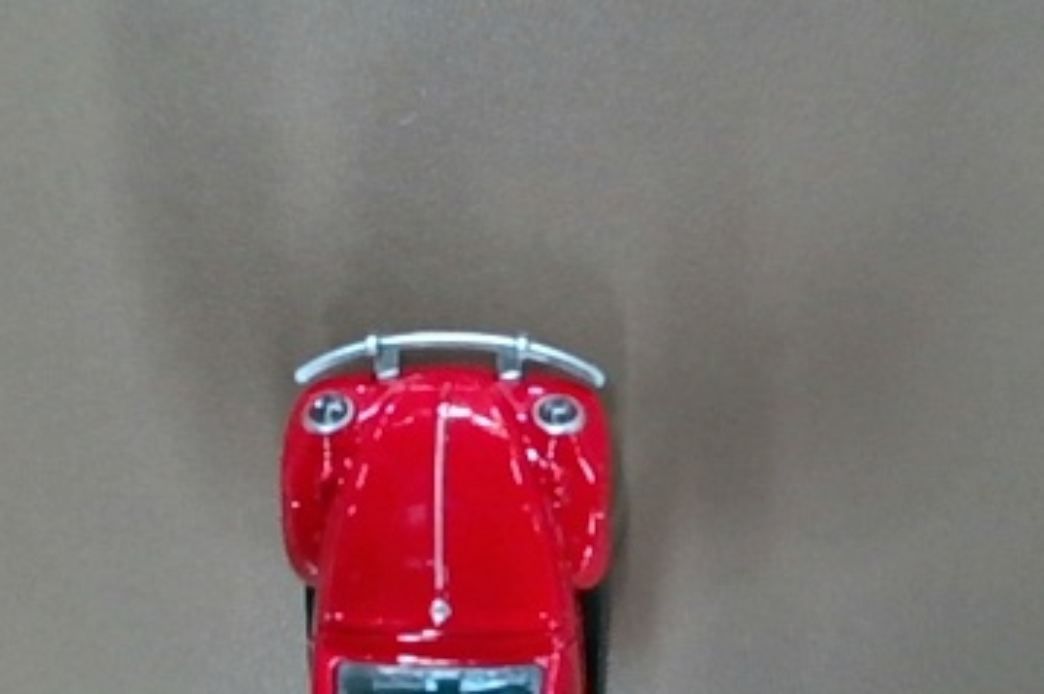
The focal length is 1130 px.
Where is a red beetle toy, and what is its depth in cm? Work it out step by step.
Pixel: (441, 476)
Endpoints: (313, 692), (590, 692)
Size in the image = 590 - 313 = 277 px
Actual size ≈ 3.6 cm
Depth = focal length * actual size / size in the image = 1130 * 3.6 / 277 = 14.7 cm
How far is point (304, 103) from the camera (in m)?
0.146
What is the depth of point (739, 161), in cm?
14.6
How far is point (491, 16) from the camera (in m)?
0.143
